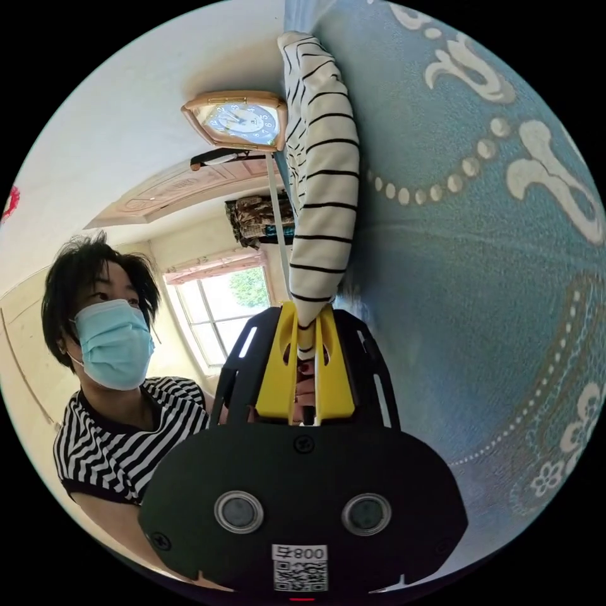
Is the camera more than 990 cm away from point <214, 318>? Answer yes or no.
no

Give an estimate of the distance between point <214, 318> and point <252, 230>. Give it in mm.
2646 mm

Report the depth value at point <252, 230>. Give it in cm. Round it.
228 cm

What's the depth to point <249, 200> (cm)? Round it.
208 cm

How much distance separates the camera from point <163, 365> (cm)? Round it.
329 cm

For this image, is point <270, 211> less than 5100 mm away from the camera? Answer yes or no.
yes

